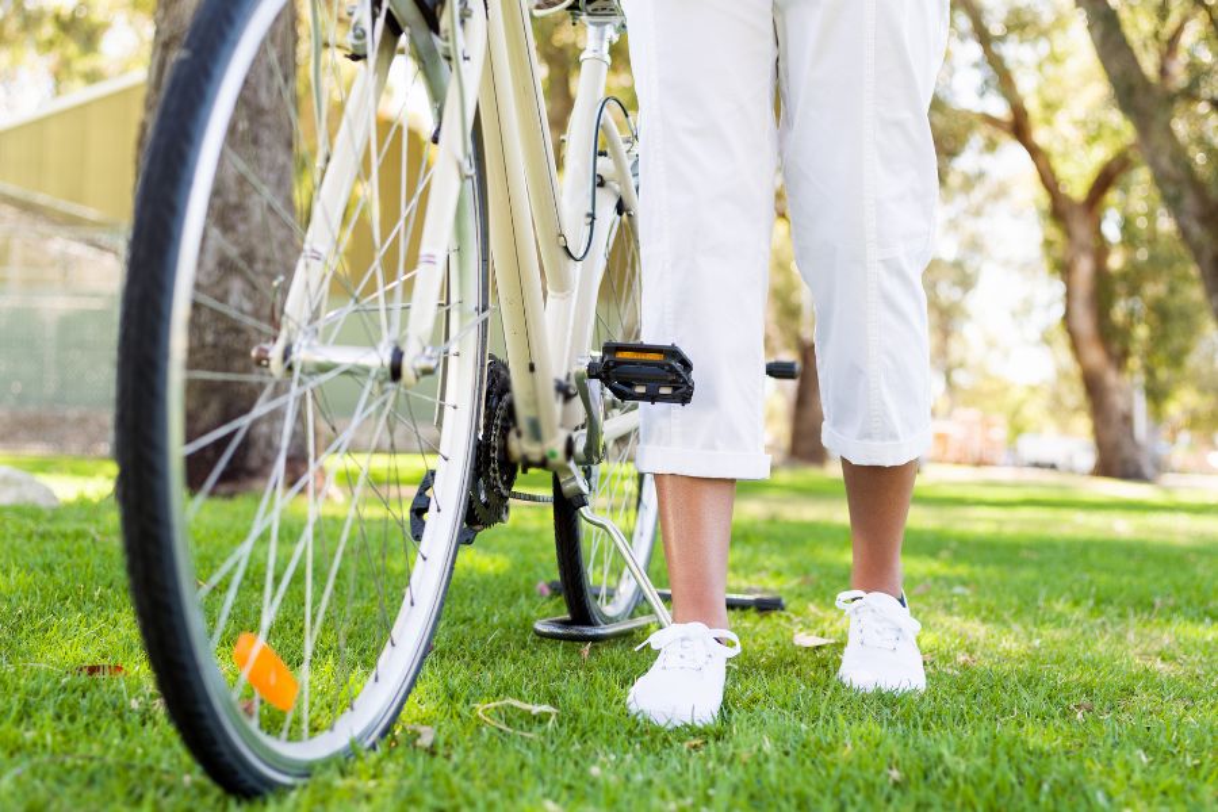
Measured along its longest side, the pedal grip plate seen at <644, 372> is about 0.11 meters.
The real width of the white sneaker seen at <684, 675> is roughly 0.10 meters.
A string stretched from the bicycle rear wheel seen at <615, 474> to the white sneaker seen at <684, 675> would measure 0.67 meters.
